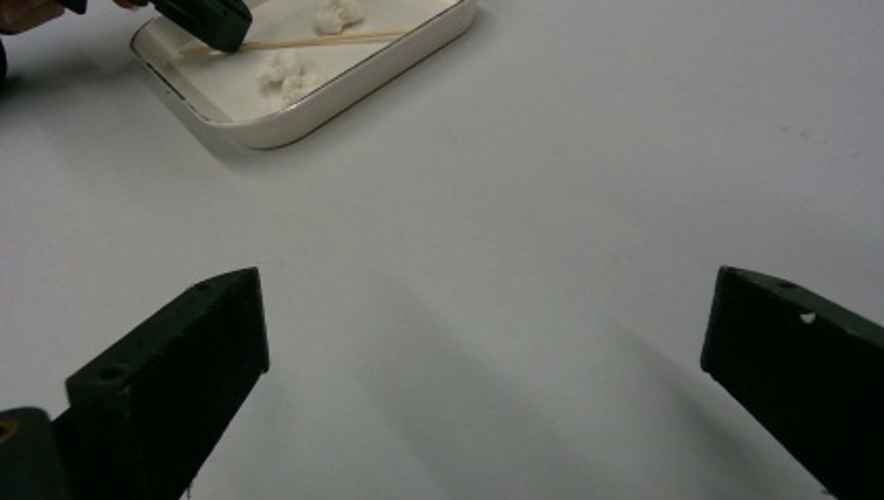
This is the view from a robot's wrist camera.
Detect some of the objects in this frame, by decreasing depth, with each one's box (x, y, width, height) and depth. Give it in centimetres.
wooden stick: [179, 29, 230, 27], 22.6 cm
white enamel tray: [131, 0, 346, 148], 21.9 cm
white cotton ball: [259, 50, 45, 35], 20.9 cm

